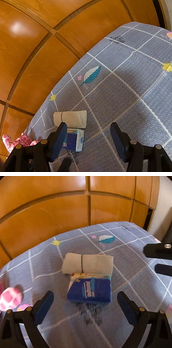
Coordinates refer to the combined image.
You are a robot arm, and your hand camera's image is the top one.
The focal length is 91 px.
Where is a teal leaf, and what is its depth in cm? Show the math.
Position in the image: (91, 75)
Opposite edges: (80, 86), (100, 65)
Size in pixels = √((100 - 80)² + (86 - 65)²) = 29 px
Physical size ≈ 8.6 cm
Depth = focal length · physical size / size in pixels = 91 · 8.6 / 29 = 27.0 cm
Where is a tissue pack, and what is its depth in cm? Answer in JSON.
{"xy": [74, 141], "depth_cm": 18.2}
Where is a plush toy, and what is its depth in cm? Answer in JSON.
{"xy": [19, 141], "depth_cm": 24.8}
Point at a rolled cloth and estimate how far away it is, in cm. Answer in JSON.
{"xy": [71, 118], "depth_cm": 20.7}
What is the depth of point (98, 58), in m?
0.277
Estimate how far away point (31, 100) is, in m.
0.380
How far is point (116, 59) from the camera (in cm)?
23.4
